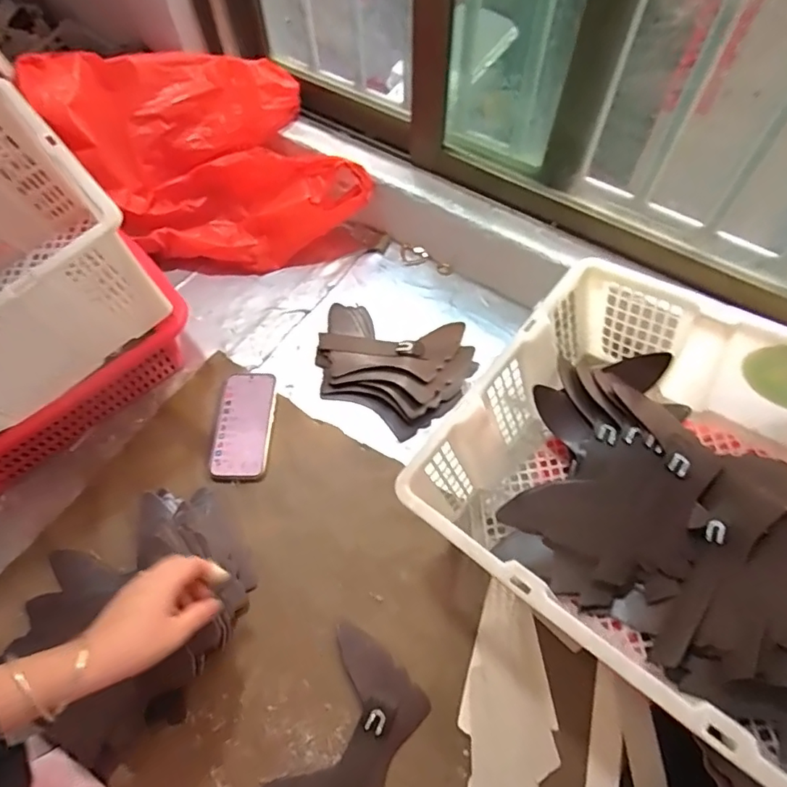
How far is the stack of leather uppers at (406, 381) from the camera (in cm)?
77.0
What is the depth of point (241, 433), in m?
0.728
